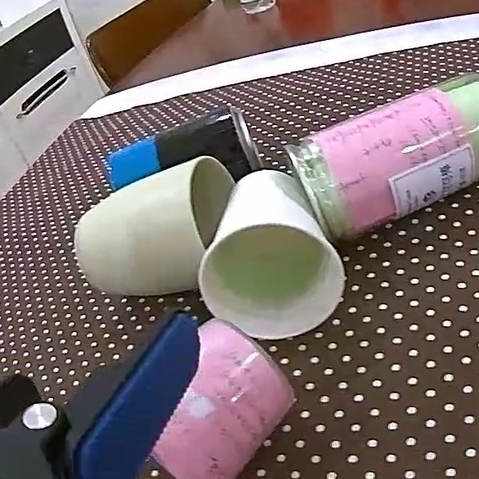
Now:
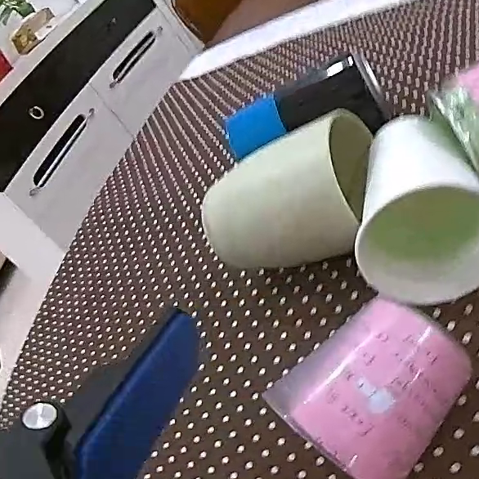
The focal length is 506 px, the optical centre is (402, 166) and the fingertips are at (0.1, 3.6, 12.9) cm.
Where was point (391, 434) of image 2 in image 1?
[209, 439]
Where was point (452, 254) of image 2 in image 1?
[289, 296]
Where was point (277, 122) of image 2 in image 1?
[154, 161]
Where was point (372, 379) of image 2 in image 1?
[196, 388]
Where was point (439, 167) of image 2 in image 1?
[283, 212]
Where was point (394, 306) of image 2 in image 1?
[224, 327]
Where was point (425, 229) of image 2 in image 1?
[264, 268]
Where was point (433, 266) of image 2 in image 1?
[272, 305]
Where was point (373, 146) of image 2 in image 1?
[232, 192]
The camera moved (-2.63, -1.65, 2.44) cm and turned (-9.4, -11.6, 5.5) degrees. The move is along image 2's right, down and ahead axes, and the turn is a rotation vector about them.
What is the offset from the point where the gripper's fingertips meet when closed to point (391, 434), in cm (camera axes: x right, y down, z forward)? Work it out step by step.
In image 1: (209, 439)
Lens distortion: too large to triangulate
Depth ≈ 16.8 cm
Right of the camera ≈ -0.4 cm
Down from the camera ≈ 9.9 cm
Offset = (right, down, depth) - fingertips = (-0.4, 9.9, 16.8) - (0.1, 3.6, 12.9) = (-0.5, 6.3, 3.9) cm
Would the fingertips close on that exact spot? no
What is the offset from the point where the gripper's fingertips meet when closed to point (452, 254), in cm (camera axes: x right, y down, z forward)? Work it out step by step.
In image 1: (289, 296)
Lens distortion: too large to triangulate
Depth ≈ 26.2 cm
Right of the camera = (x - centre x) × depth / focal length = (452 - 402) × 26.2 / 506 = 2.6 cm
Down from the camera = (y - centre y) × depth / focal length = (254 - 166) × 26.2 / 506 = 4.6 cm
Offset = (right, down, depth) - fingertips = (2.6, 4.6, 26.2) - (0.1, 3.6, 12.9) = (2.5, 1.0, 13.3) cm
Would the fingertips close on that exact spot? no
